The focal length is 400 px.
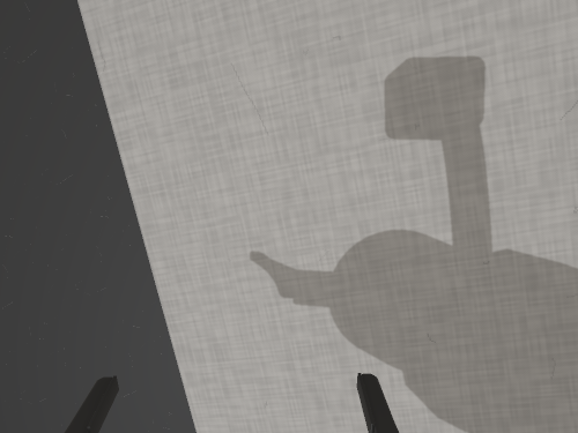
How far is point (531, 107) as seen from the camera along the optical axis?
0.167 meters

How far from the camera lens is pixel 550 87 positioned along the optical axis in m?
0.165

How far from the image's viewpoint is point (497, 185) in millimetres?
175

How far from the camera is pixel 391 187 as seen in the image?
18.3 centimetres

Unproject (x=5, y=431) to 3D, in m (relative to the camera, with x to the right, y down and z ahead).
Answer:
(-0.800, 0.605, 1.104)

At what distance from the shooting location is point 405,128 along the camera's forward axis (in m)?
0.177

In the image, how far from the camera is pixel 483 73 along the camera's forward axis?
16.8 centimetres

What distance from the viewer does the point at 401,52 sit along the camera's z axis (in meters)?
0.171

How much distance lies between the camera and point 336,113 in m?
0.181

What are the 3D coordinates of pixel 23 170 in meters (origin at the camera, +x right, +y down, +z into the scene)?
(-0.629, -0.111, 0.934)

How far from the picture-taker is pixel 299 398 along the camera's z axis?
0.211m

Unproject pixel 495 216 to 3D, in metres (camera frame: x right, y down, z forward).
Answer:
(0.090, 0.000, 0.178)
